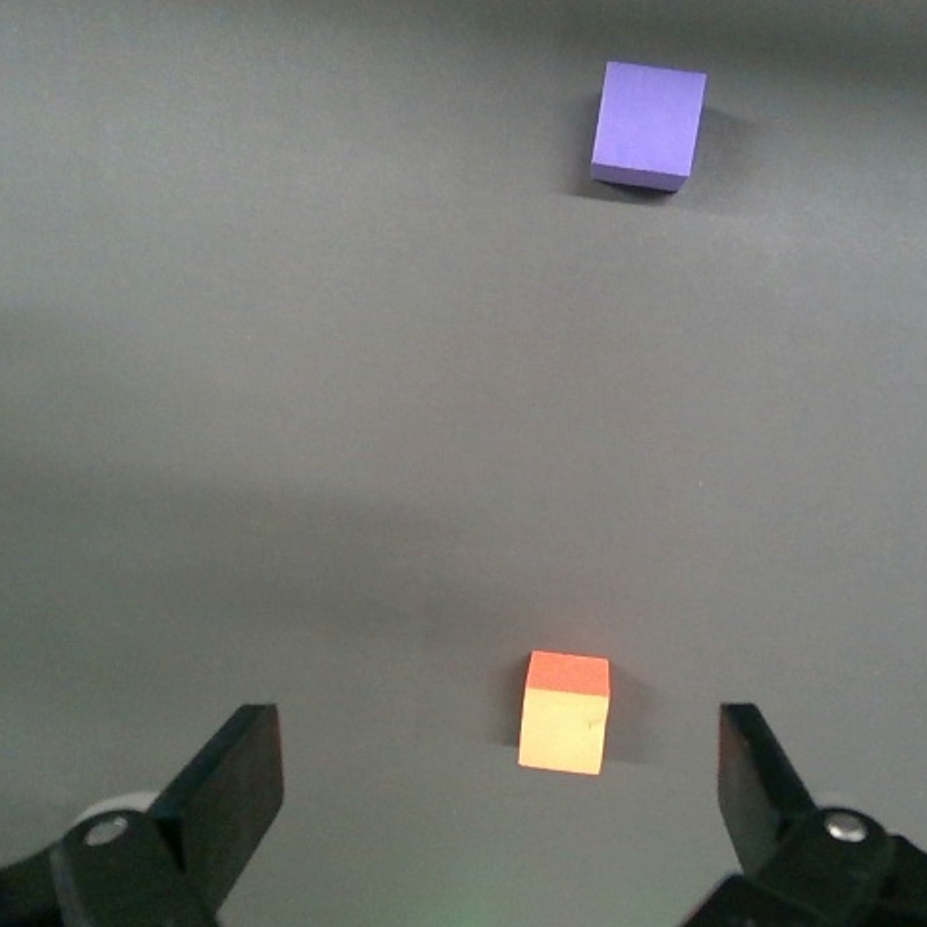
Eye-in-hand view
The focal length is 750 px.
What width must the gripper clear to close on the orange block @ (564,686)? -> 5.8 cm or so.
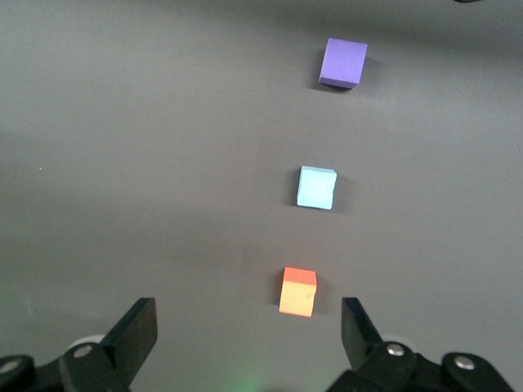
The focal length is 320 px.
What width must the gripper clear to close on the light blue block @ (316,181)? -> 5.6 cm or so.
